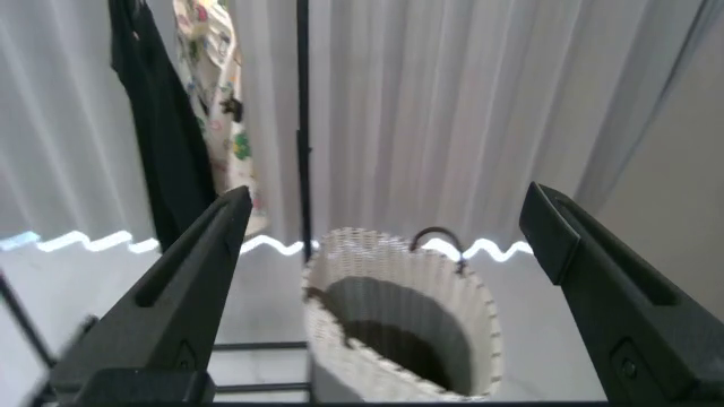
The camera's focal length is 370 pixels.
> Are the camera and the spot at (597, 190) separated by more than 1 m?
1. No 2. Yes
2
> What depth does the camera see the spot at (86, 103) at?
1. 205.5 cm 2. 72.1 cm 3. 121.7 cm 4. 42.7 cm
3
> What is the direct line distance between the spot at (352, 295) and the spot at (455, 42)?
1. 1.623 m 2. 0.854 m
2
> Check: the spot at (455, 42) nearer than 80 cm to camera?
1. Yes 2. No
2
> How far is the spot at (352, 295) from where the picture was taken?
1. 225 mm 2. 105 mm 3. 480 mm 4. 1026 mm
4
